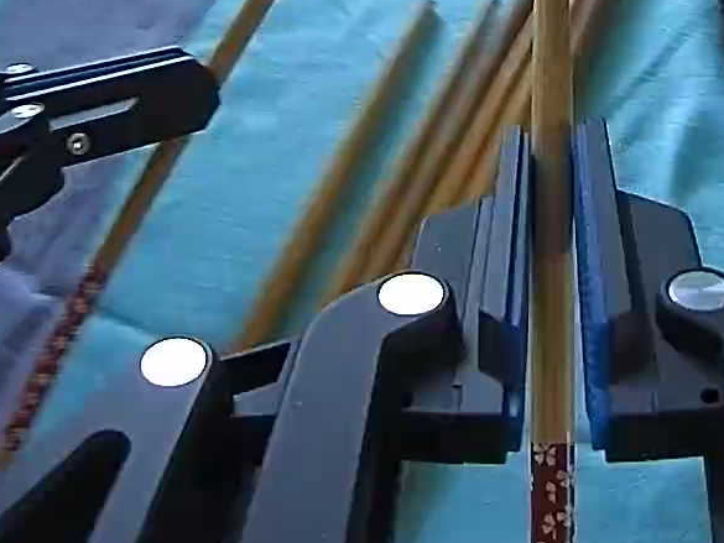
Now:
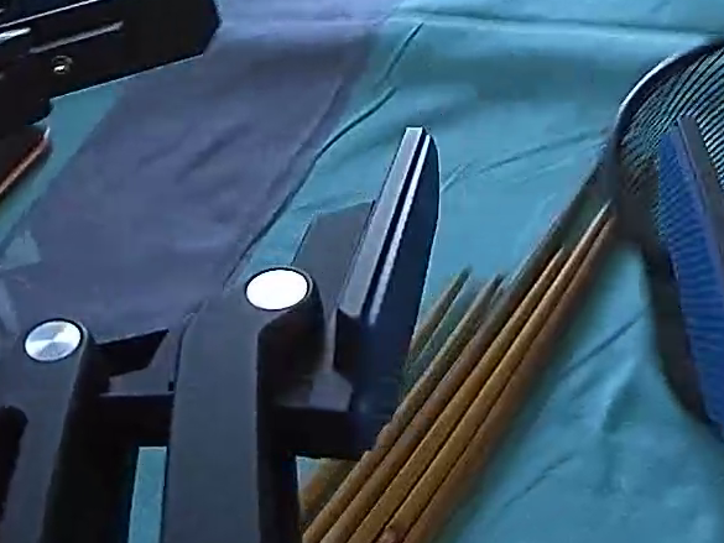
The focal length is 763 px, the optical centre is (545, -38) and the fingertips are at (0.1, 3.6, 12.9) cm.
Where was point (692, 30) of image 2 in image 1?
out of view
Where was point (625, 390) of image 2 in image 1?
[694, 133]
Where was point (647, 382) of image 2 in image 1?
out of view
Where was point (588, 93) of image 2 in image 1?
out of view
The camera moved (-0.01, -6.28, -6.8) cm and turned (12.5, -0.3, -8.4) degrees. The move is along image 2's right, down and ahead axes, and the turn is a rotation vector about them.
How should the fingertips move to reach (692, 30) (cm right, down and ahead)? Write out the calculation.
Match in image 1: out of view, so can't triangulate
Depth ≈ 33.8 cm
Right of the camera = (x - centre x) · depth / focal length = (692 - 545) · 33.8 / 763 = 6.5 cm
Down from the camera = (y - centre y) · depth / focal length = (30 - (-38)) · 33.8 / 763 = 3.0 cm
Offset = (right, down, depth) - fingertips = (6.5, 3.0, 33.8) - (0.1, 3.6, 12.9) = (6.4, -0.6, 20.9) cm
Between the fingers? no
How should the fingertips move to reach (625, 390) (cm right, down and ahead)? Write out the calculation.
Match in image 1: (694, 133)
Lens distortion: too large to triangulate
Depth ≈ 21.2 cm
Right of the camera ≈ 2.5 cm
Down from the camera ≈ 13.5 cm
Offset = (right, down, depth) - fingertips = (2.5, 13.5, 21.2) - (0.1, 3.6, 12.9) = (2.4, 9.9, 8.3) cm
Between the fingers? no
